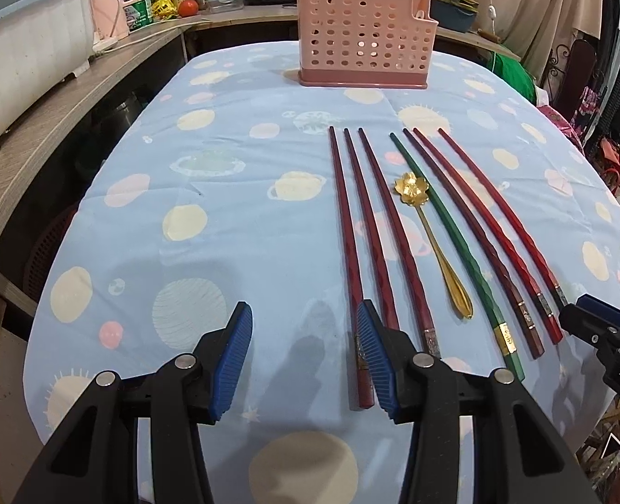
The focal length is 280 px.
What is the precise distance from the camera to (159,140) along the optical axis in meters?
0.256

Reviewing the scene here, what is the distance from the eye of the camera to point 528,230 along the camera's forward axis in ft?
0.621

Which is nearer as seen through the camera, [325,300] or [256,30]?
[325,300]

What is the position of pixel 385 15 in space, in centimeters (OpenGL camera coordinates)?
(9.3, 28.1, -24.1)

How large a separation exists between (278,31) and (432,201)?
0.767 metres

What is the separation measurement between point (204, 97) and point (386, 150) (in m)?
0.246

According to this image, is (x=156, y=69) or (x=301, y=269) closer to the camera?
(x=301, y=269)

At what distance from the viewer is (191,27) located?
537 millimetres

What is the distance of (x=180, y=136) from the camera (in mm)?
257

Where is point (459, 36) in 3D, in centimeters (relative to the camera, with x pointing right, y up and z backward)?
(48.0, 66.4, -60.2)

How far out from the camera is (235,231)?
0.187 m

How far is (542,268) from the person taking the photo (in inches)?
6.51

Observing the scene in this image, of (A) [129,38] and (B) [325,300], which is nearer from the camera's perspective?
(B) [325,300]

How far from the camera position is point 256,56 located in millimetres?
415

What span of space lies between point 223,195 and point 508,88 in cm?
59.1

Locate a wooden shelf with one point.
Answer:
[50, 128]

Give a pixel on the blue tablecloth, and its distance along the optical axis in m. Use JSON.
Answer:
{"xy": [220, 229], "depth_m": 0.189}

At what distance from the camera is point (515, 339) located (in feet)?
0.458

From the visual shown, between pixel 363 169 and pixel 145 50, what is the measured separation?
42.1 centimetres

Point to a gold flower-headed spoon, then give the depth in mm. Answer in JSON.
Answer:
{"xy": [429, 234], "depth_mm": 187}

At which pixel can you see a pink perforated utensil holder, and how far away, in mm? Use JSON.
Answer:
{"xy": [364, 33], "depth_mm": 264}
